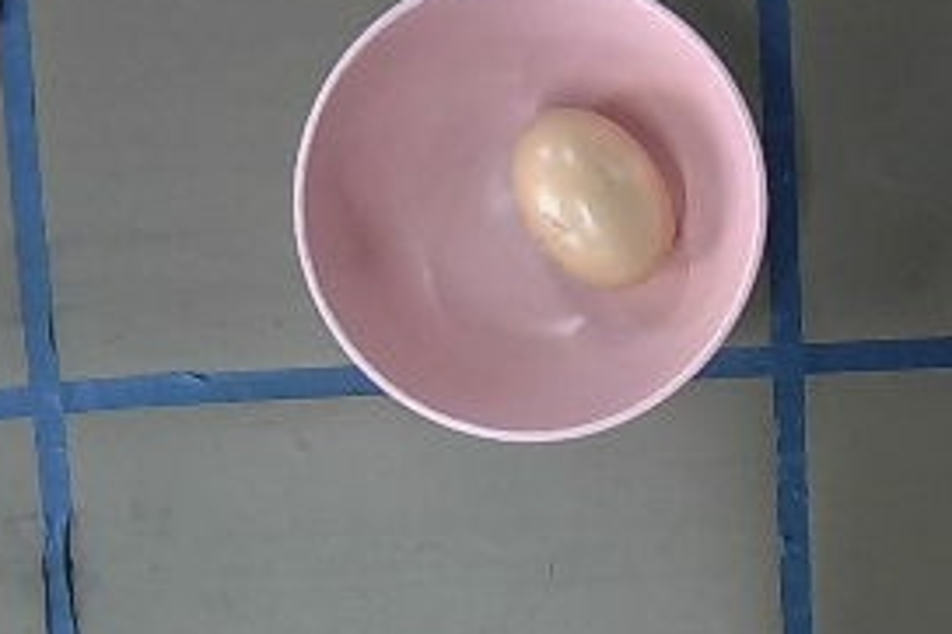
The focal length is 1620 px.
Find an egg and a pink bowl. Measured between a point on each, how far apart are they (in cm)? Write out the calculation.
Egg: at (593, 194), depth ~ 47.6 cm
Pink bowl: at (435, 292), depth ~ 50.6 cm
Offset across the image ~ 5.7 cm
Depth offset = 50.6 - 47.6 = 3.0 cm
Straight-line distance = sqrt(offset across the image**2 + depth offset**2) = sqrt(5.7**2 + 3.0**2) = 6.4 cm
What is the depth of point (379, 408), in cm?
52.3
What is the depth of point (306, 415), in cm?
52.4
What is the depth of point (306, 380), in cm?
52.3
